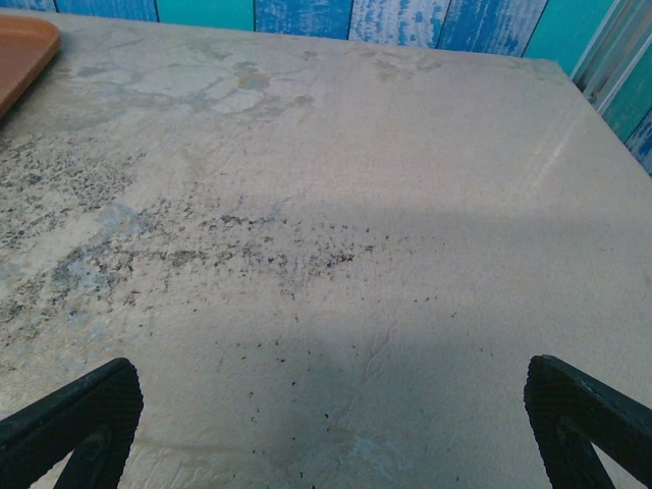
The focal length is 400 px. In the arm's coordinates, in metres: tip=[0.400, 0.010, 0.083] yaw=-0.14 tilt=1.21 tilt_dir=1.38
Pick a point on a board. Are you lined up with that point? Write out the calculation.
Board: pixel (479, 25)
Spot straight below the gripper: (308, 457)
Error right in the image ≈ 0.158 m
Error up in the image ≈ 0.393 m
Image right, in the arm's axes = (cos(yaw), sin(yaw)) = (cos(-0.14), sin(-0.14)) = (0.990, -0.140)
Image up, in the arm's axes = (-sin(yaw), cos(yaw)) = (0.140, 0.990)
Move = error right × image right + error up × image up = 0.158 × (0.990, -0.140) + 0.393 × (0.140, 0.990) = (0.211, 0.367) m
New position = tip + move = (0.400, 0.010) + (0.211, 0.367) = (0.611, 0.377) m
Distance to move = √(0.211² + 0.367²) = 0.423 m
Lined up (within 0.02 m)? 0.423 ≥ 0.02, so no
